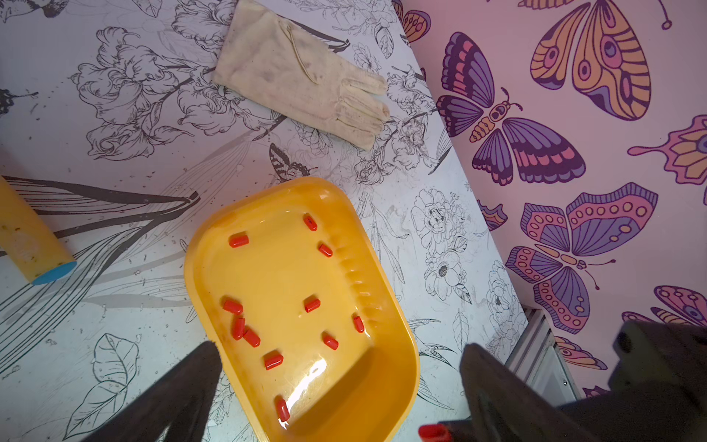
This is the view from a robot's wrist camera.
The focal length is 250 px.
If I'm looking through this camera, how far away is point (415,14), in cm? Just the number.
53.2
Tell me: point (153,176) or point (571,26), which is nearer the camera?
point (153,176)
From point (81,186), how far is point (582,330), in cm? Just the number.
79.2
